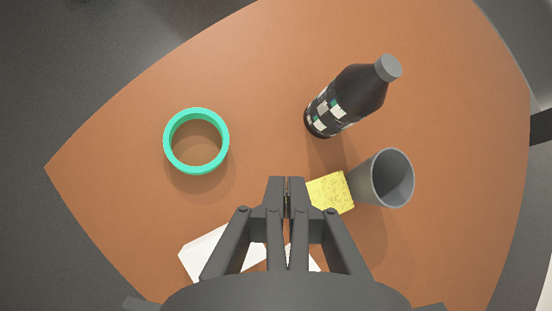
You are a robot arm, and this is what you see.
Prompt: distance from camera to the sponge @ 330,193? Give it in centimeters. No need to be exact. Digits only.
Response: 35

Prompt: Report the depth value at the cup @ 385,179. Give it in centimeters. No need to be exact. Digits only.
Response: 38

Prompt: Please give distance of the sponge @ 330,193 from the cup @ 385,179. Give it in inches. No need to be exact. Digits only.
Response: 4

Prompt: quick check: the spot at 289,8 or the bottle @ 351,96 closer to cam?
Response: bottle @ 351,96

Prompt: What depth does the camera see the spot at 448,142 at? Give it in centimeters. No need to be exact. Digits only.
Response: 50

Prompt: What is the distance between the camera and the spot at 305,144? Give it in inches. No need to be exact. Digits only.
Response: 15

